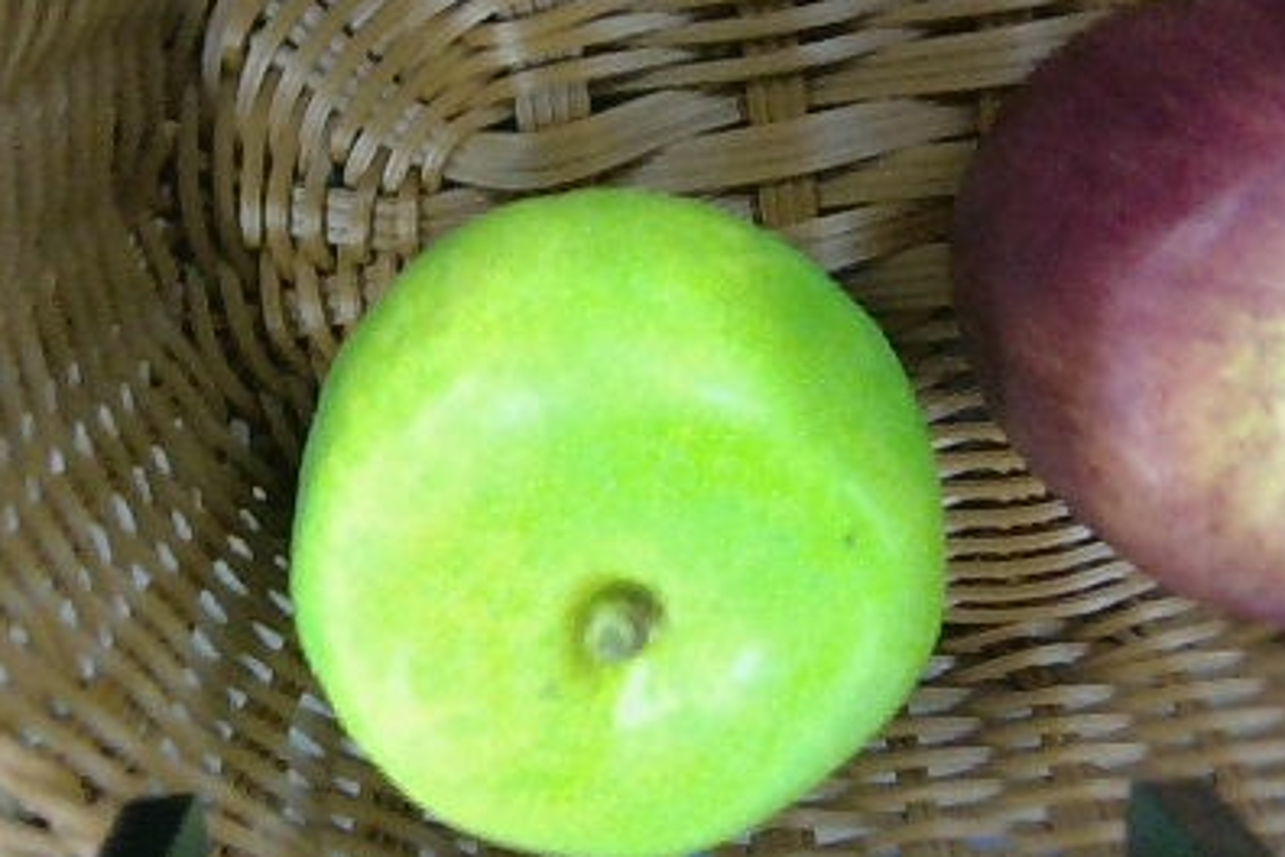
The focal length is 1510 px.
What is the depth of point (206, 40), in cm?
21.7
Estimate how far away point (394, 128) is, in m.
0.225
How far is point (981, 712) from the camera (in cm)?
24.7
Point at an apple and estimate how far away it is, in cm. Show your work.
Pixel: (614, 585)
Endpoints: (296, 525), (942, 525)
Apparent span = 942 - 296 = 646 px
Actual span: about 8.1 cm
Depth = focal length * actual span / apparent span = 1510 * 8.1 / 646 = 18.9 cm
